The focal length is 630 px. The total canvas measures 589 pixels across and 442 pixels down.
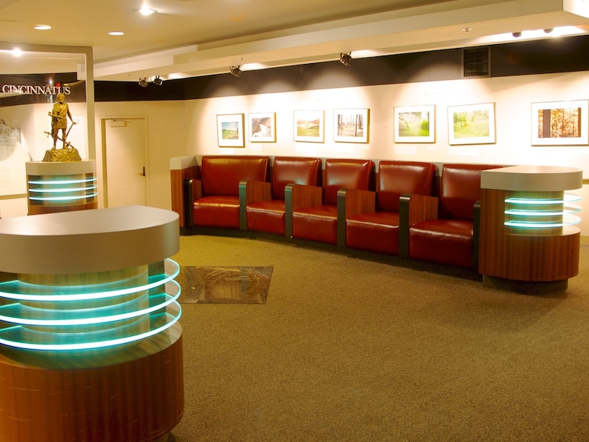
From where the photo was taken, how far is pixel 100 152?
12.1 meters

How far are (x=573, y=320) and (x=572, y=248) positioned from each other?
0.95m

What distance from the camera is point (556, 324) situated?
517cm

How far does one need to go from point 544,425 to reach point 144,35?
663 cm

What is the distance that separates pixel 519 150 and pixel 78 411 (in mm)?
6918

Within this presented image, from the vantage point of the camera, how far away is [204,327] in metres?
5.19

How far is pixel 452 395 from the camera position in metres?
3.86

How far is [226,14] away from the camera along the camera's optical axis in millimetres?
6762

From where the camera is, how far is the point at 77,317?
2.82 meters

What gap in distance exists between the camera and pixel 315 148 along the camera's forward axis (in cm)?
1015

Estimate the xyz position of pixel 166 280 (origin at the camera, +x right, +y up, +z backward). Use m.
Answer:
(-0.61, -0.28, -3.00)

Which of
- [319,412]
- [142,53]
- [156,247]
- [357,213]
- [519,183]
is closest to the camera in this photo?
[156,247]

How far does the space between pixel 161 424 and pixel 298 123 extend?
7731 millimetres

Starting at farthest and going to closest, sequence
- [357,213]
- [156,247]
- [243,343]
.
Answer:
1. [357,213]
2. [243,343]
3. [156,247]

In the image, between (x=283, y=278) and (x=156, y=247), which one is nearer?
(x=156, y=247)

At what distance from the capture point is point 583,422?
349cm

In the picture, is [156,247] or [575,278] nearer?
[156,247]

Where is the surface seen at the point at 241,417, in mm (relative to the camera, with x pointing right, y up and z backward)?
(-299, -1120, -3585)

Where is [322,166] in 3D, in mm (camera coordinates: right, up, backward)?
(405, 784, -9083)

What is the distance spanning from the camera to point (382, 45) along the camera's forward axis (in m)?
7.61

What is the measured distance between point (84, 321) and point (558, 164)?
684cm

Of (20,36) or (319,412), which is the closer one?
(319,412)

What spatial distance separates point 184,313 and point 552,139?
522 centimetres
